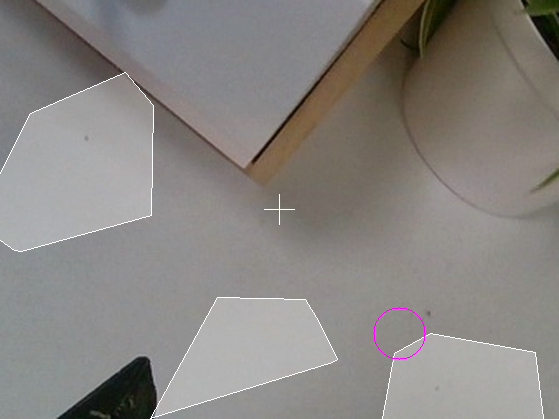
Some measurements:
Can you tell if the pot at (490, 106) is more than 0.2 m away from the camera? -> yes
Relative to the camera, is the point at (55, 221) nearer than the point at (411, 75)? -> yes
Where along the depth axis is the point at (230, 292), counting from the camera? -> 0.340 m
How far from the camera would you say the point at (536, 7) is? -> 0.253 m
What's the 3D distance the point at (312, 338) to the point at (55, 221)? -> 0.140 m
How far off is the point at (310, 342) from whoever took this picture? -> 0.347 m
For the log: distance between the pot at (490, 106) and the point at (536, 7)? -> 0.120 m
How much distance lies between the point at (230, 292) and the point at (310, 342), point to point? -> 0.050 m
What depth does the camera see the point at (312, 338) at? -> 0.348 m
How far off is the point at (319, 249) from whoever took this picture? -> 0.376 m
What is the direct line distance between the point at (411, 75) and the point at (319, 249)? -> 0.159 m
